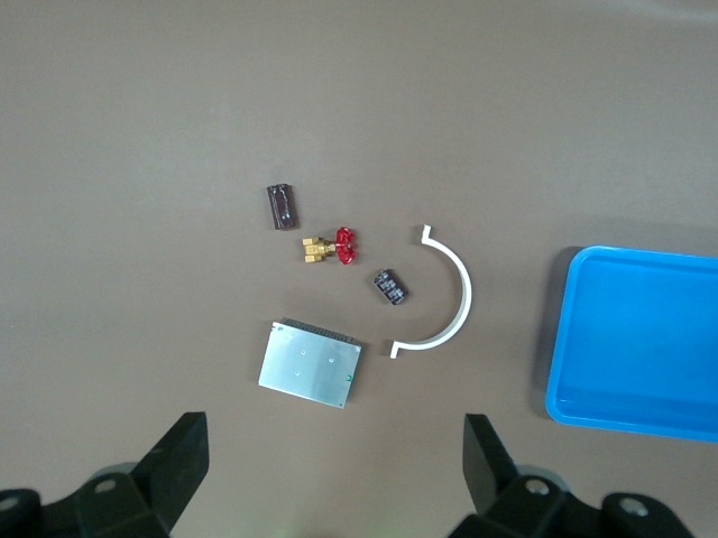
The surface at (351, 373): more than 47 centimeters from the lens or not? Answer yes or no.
yes
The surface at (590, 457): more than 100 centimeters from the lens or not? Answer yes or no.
no
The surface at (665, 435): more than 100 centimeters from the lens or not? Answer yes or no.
no
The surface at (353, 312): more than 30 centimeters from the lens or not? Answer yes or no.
yes
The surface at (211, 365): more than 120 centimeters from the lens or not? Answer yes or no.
no
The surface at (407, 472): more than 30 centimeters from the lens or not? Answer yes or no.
yes
